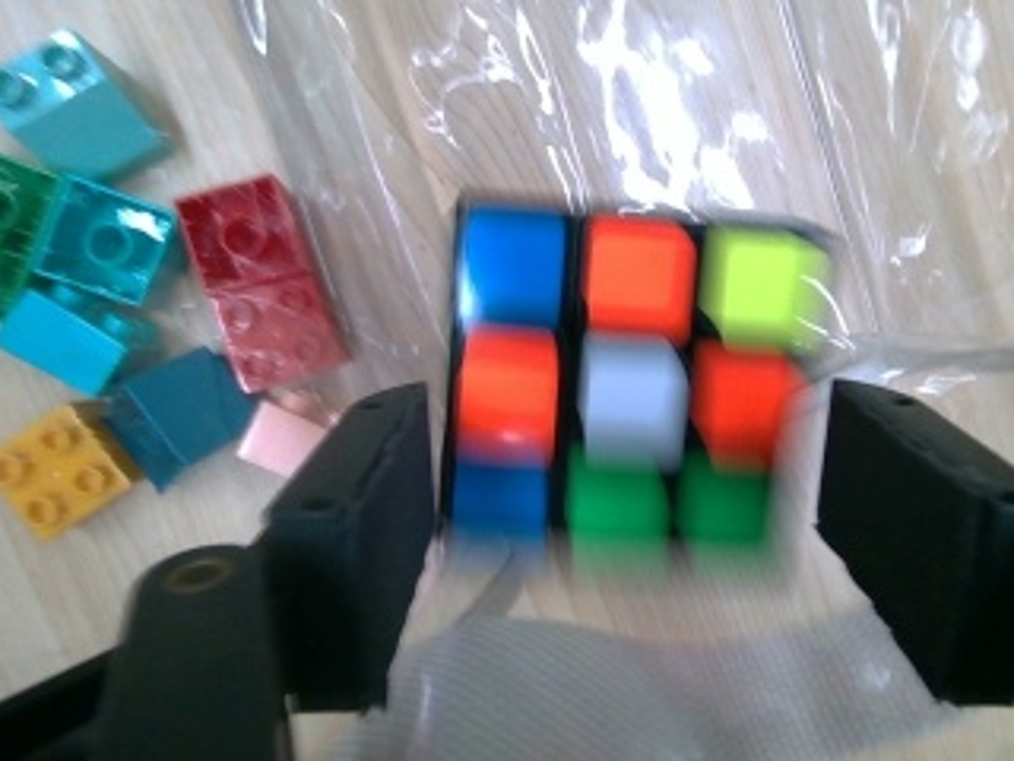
<question>Should a person facing the camera turn right to look at the cube at x=58, y=96?</question>
<answer>yes</answer>
<question>Which has less clearance from the photo's bottom edge, the yellow brick at x=58, y=467 or the cube at x=58, y=96?</question>
<answer>the yellow brick</answer>
<question>Suppose the cube at x=58, y=96 gets bumped rightward in the photo. Does that move it toward the centre?</question>
<answer>yes</answer>
